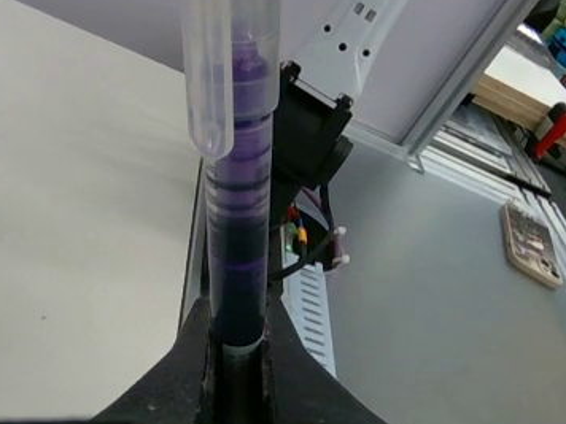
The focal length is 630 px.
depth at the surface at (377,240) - 67.1 cm
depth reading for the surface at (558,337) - 70.5 cm
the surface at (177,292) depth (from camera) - 47.3 cm
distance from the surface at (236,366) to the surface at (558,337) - 68.2 cm
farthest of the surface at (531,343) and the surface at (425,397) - The surface at (531,343)
